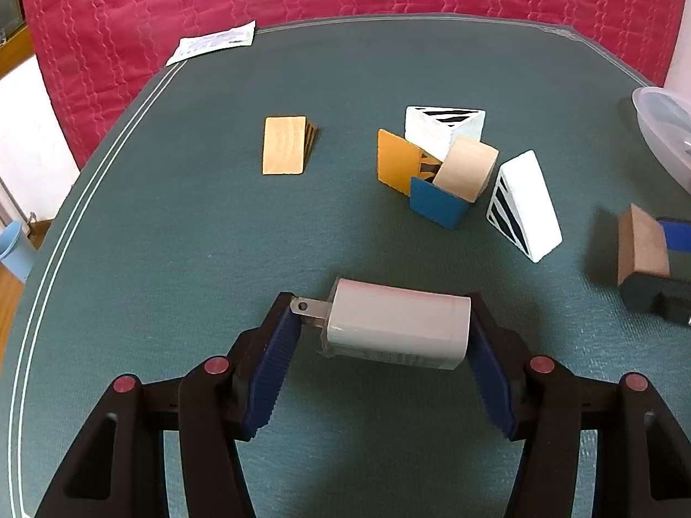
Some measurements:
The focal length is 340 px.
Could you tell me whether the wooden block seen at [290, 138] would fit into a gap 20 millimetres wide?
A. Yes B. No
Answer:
B
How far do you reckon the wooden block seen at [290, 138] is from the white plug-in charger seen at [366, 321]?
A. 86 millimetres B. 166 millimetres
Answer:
B
